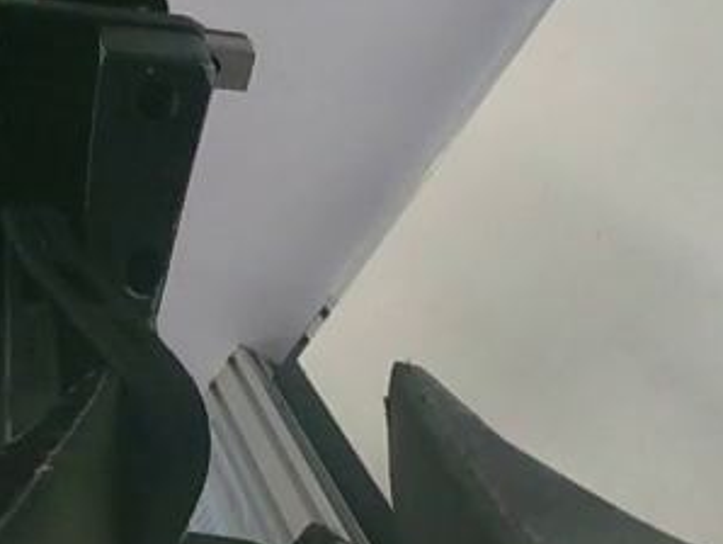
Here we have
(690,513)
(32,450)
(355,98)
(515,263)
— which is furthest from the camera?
(355,98)

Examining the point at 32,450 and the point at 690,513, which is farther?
the point at 690,513

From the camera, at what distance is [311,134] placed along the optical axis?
30.17 inches

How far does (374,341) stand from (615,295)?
7.78 inches

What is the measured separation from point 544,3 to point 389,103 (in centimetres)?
14.3

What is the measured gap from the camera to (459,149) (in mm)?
700

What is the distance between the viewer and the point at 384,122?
790 millimetres

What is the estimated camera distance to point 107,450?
123 millimetres

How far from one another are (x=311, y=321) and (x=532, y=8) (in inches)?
12.62

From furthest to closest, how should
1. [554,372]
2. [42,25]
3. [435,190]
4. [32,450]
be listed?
[435,190] > [554,372] > [42,25] > [32,450]

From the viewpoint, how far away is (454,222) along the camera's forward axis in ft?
2.222

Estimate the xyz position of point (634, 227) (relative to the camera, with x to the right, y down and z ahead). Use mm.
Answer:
(155, -26, 559)

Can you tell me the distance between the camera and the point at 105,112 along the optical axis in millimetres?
162

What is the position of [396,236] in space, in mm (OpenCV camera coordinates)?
(25, -26, 716)

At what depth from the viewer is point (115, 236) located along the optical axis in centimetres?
17.1

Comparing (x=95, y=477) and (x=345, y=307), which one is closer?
(x=95, y=477)

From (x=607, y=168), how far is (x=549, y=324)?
0.102 metres

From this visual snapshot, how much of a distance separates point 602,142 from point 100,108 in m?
0.484

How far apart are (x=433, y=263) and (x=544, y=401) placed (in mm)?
152

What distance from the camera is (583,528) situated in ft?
0.281

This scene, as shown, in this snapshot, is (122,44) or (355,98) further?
(355,98)

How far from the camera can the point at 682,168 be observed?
1.805ft

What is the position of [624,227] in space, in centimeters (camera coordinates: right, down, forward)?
(15.1, -2.6, 56.5)
